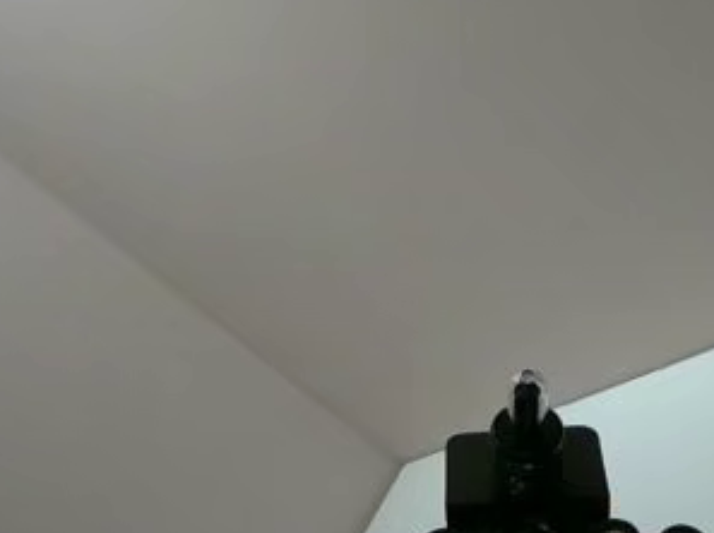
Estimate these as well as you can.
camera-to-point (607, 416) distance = 75 cm
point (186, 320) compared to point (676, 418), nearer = point (676, 418)
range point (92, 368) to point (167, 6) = 40 cm
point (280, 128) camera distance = 74 cm
